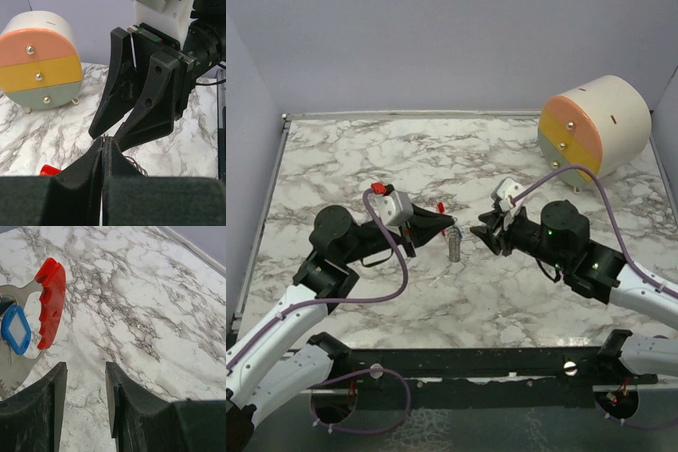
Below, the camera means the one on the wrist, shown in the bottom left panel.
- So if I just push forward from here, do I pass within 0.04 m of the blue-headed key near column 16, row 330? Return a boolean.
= false
